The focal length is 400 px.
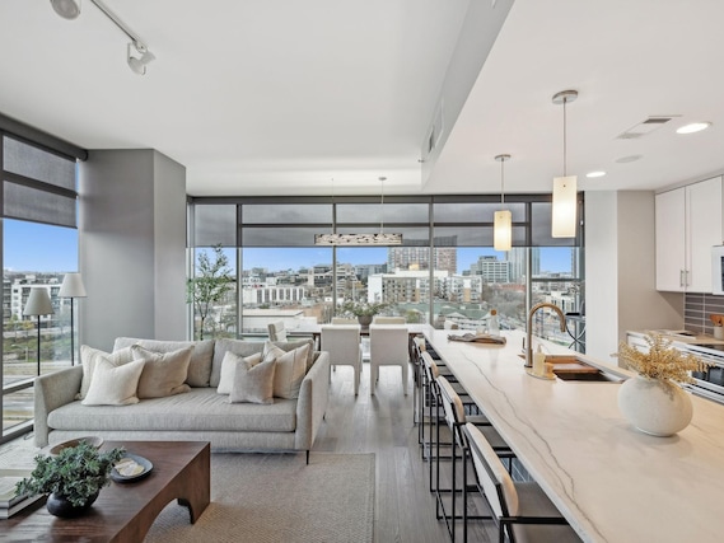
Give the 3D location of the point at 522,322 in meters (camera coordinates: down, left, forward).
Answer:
(0.82, -2.59, 6.38)

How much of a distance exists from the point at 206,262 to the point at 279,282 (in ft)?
4.04

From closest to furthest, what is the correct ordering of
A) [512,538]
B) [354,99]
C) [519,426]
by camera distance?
[512,538]
[519,426]
[354,99]

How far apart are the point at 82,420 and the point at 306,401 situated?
67.1 inches

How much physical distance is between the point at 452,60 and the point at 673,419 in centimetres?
222

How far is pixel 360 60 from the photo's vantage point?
2.58m

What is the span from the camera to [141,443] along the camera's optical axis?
2574 mm

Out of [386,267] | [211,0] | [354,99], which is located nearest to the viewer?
[211,0]

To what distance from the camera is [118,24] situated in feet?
7.33

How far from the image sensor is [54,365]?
4.22m

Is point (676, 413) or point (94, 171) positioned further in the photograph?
point (94, 171)

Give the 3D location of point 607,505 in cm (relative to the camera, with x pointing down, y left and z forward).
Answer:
(60, -63, 100)

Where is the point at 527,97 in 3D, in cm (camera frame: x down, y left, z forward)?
(-95, -91, 216)

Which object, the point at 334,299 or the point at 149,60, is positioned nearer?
the point at 149,60

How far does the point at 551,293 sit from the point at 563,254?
628mm

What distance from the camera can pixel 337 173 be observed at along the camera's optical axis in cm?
542

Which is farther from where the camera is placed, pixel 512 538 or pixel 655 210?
pixel 655 210

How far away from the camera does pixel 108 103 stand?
330 cm

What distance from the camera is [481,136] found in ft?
9.17

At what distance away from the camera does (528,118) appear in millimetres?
2476

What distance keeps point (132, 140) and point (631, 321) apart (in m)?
5.95

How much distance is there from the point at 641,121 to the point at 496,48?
4.82ft

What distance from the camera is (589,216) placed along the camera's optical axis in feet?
17.2
